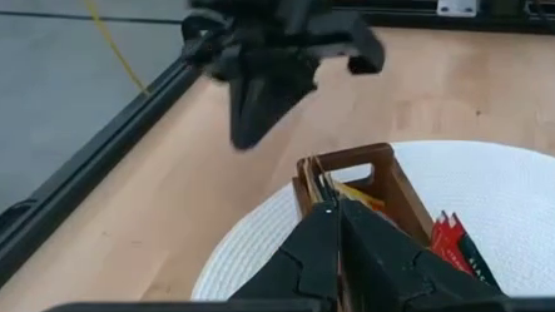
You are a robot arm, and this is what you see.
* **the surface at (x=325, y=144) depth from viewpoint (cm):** 39
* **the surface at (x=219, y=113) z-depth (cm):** 45
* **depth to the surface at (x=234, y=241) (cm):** 32
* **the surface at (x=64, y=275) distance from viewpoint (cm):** 32
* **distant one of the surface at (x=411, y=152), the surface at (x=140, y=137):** surface at (x=140, y=137)
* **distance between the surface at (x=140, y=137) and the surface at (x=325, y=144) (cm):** 20
